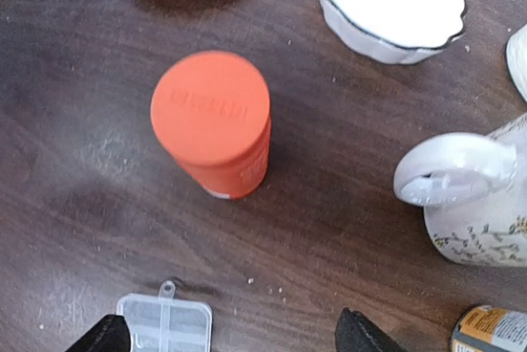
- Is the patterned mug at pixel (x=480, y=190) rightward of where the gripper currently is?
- Yes.
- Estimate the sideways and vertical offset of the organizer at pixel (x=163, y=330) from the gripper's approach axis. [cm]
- The gripper should go 4.7 cm to the left and 10.7 cm down.
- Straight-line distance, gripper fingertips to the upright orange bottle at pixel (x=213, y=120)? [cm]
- 8.2 cm, roughly.
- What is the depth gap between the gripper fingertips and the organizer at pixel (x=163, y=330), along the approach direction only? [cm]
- Still 7.8 cm.
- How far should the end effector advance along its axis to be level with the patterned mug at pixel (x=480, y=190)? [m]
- Something like 0.056 m.
